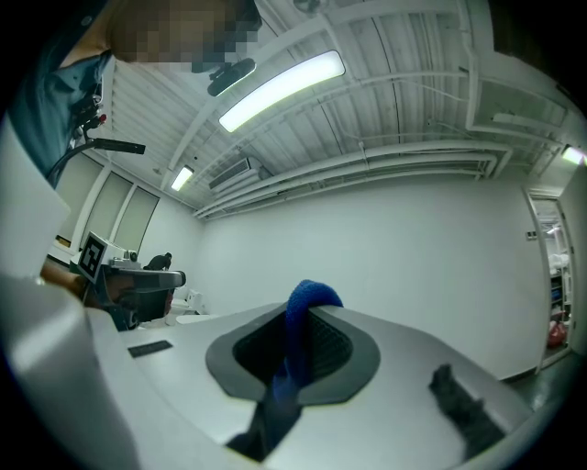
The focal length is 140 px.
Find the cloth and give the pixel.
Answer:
(300, 320)

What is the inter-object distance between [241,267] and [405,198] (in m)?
2.540

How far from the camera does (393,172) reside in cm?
129.4

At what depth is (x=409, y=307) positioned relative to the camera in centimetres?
93.5

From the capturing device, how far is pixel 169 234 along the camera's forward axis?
112.79 inches

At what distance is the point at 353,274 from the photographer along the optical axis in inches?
52.14

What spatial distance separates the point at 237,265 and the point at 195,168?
206.8 cm

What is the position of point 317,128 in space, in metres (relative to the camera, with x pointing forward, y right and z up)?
(1.330, 0.244, 1.223)

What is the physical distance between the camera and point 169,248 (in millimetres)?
2818

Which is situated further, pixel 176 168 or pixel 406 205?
pixel 176 168

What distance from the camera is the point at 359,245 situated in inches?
55.04

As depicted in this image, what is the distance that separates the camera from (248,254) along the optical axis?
7.419 ft

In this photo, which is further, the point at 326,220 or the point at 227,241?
the point at 227,241

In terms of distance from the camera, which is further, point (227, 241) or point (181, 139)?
point (227, 241)

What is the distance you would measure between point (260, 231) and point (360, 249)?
1.610 meters

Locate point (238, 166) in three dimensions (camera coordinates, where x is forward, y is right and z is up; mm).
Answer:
(1828, -860, 1019)

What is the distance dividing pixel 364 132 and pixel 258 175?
1506 mm

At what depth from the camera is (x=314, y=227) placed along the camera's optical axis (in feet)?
5.845
